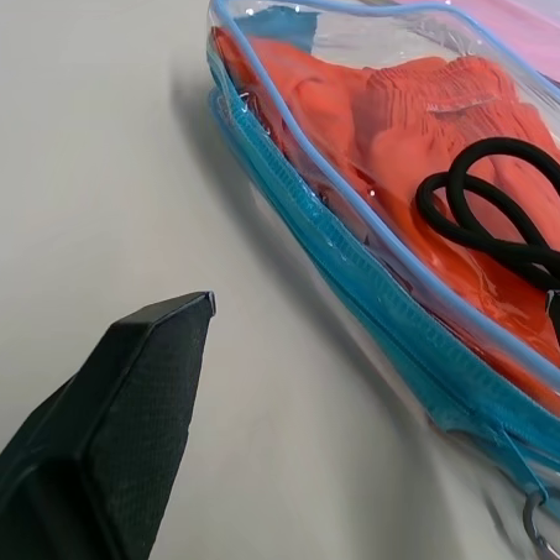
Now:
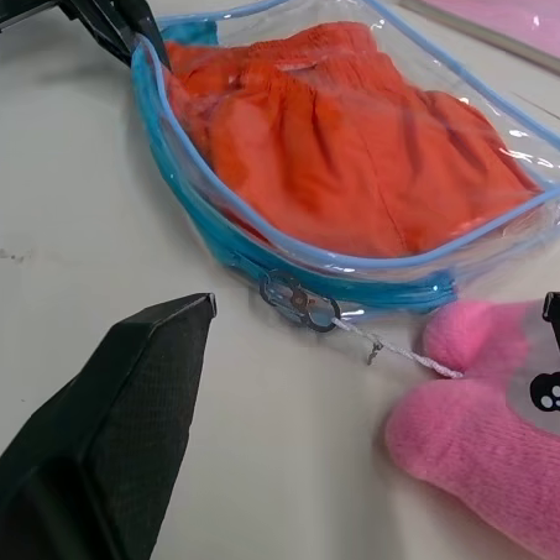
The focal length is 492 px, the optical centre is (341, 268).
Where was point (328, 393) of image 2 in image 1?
hidden
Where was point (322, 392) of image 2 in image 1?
hidden
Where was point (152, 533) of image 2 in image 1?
on the gripper
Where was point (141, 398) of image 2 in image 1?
on the gripper
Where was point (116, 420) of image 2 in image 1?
on the gripper
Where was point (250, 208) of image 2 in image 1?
moved
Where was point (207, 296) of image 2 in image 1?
on the gripper
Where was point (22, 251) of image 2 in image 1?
out of view
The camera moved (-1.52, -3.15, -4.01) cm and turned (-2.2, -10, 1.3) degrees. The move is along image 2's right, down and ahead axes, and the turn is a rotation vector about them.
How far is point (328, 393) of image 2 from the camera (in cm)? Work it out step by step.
In image 1: hidden, so can't triangulate
Depth ≈ 18.1 cm
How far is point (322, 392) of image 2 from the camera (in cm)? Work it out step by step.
In image 1: hidden, so can't triangulate
Depth ≈ 18.1 cm
